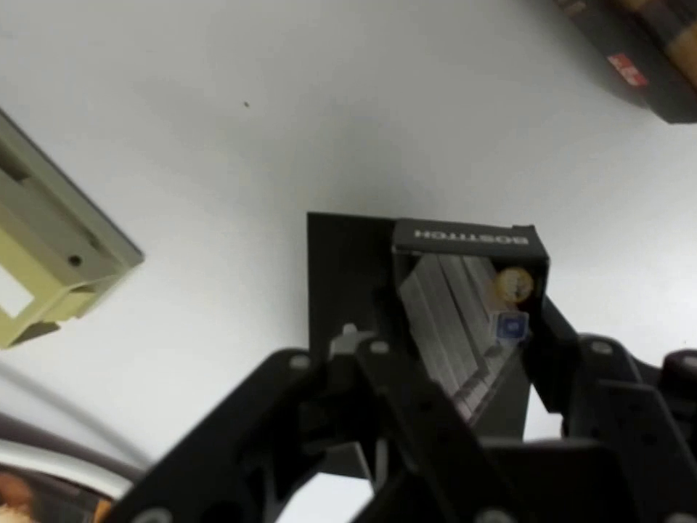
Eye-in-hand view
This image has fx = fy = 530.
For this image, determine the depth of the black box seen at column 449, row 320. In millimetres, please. 147 mm
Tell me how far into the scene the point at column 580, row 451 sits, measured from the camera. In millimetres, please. 94 mm
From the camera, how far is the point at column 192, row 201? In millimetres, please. 227 mm
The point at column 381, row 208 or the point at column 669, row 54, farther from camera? The point at column 381, row 208
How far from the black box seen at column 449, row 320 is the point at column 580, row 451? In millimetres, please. 57 mm
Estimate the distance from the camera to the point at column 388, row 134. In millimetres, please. 206 mm
